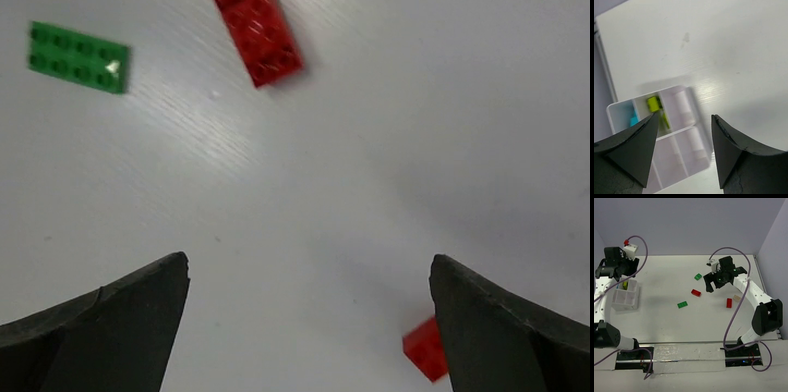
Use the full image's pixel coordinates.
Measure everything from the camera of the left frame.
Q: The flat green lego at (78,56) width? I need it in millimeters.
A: ~32 millimeters
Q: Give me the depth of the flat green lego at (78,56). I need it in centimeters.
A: ~27.5 centimeters
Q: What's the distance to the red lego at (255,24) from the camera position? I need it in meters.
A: ~0.245 meters
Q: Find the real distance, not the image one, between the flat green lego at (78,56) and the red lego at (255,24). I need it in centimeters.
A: ~12.4 centimeters
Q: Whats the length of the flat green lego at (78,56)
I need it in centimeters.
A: ~6.7 centimeters
